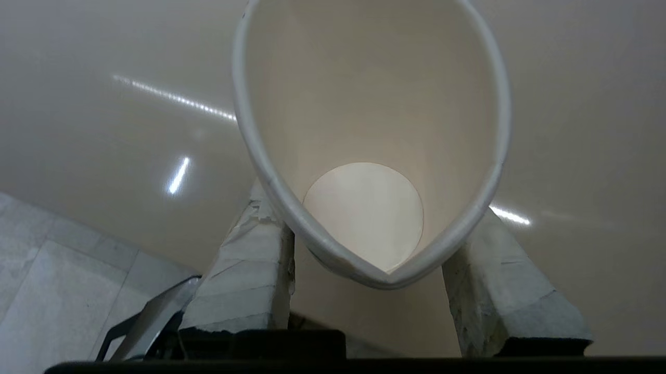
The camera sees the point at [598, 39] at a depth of 13.1 inches.
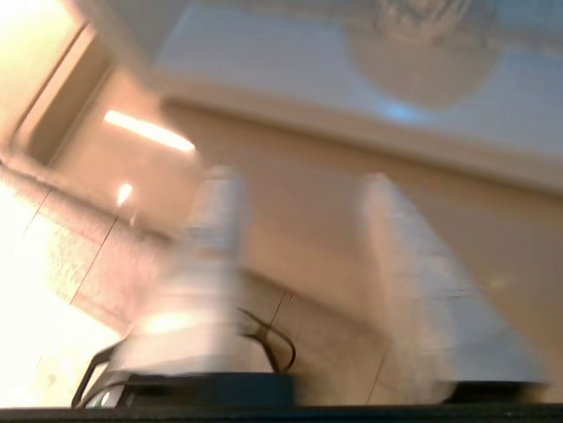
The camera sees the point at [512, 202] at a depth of 9.7 inches.
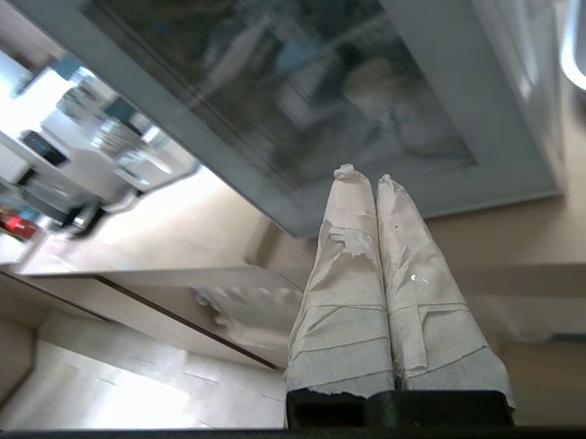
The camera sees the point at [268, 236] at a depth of 28.0 inches.
